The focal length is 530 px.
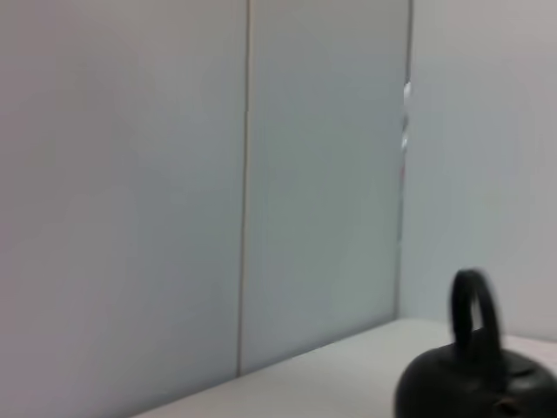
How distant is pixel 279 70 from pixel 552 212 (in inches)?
17.66

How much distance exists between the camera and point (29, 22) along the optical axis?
0.411 m

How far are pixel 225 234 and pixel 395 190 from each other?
0.395m

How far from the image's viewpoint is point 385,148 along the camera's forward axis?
2.771 feet

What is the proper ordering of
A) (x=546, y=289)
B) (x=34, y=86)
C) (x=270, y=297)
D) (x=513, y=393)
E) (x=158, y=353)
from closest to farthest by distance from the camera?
(x=513, y=393)
(x=34, y=86)
(x=158, y=353)
(x=270, y=297)
(x=546, y=289)

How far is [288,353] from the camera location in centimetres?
68.3

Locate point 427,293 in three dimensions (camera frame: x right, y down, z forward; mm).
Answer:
(262, 139, 901)

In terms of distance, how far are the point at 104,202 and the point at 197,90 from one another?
15.1 centimetres

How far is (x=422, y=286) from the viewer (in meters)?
0.905

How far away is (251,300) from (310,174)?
0.184m

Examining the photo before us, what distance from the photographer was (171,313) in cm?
53.8

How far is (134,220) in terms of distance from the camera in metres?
0.495

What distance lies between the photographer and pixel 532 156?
0.778 meters

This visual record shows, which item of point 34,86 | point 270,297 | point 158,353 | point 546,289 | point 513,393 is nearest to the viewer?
point 513,393

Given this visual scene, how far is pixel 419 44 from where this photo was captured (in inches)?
34.57

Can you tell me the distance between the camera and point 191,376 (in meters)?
0.565

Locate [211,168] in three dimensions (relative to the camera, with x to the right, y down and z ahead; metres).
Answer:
(-0.065, -0.045, 0.561)

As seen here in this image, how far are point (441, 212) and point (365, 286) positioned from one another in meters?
0.180

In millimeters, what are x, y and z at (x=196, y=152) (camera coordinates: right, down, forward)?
(-78, -60, 544)

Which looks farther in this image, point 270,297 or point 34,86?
point 270,297

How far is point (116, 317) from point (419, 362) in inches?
10.59

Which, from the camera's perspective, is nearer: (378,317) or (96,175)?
(96,175)

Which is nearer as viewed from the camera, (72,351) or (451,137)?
(72,351)
